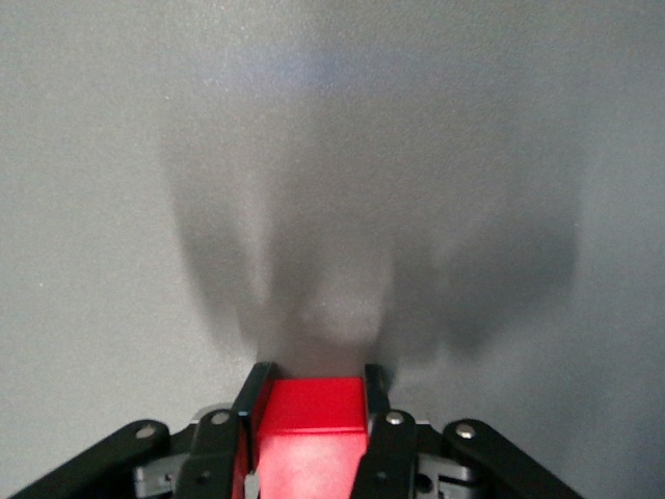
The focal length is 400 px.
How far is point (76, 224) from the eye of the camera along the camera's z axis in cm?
14.2

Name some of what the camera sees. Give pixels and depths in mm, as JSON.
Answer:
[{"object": "red cube", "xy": [311, 426], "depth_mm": 124}]

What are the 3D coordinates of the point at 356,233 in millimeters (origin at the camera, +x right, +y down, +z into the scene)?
(8, -6, 141)

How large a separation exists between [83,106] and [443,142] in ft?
0.39

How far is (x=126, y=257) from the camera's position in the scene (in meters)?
0.14

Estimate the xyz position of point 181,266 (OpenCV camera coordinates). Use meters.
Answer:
(-0.056, 0.006, 0.145)

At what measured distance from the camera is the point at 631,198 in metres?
0.14

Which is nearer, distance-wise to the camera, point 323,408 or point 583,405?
point 323,408

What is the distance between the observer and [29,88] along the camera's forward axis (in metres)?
0.13

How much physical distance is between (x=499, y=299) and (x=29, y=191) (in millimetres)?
171

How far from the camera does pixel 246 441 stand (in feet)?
0.40

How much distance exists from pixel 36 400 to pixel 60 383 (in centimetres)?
1.4

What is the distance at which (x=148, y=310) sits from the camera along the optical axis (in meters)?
0.15

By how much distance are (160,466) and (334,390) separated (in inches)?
2.39

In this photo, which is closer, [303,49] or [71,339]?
[303,49]

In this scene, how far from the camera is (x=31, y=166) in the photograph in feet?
0.45

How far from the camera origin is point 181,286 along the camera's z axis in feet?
0.48
